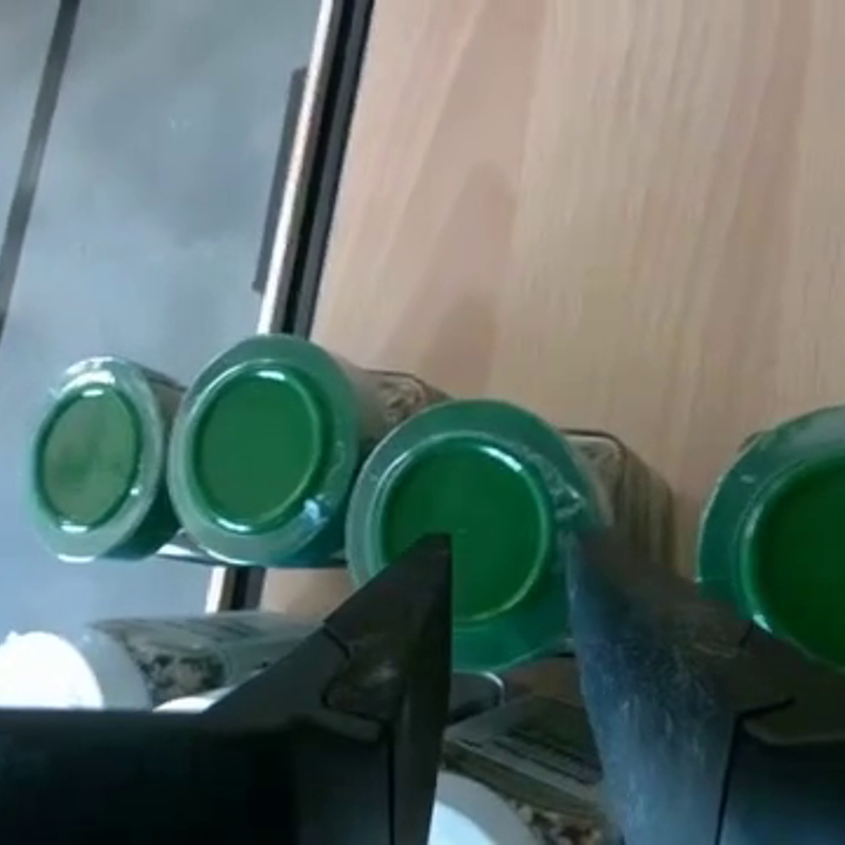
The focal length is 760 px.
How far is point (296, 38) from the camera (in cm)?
146.0
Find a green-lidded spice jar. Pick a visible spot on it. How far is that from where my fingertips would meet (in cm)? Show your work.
Where the fingertips would meet: at (509, 560), depth ≈ 11.0 cm
Green-lidded spice jar: at (289, 411), depth ≈ 14.0 cm
Ahead = object depth − fingertip depth = 14.0 − 11.0 = 3.0 cm
Right of the fingertips ≈ -3.8 cm
Down from the fingertips ≈ -2.2 cm
Distance = √(ahead² + right² + down²) = √(3.0² + (-3.8)² + (-2.2)²) = 5.3 cm
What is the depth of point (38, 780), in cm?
3.5
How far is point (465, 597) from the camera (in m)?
0.120
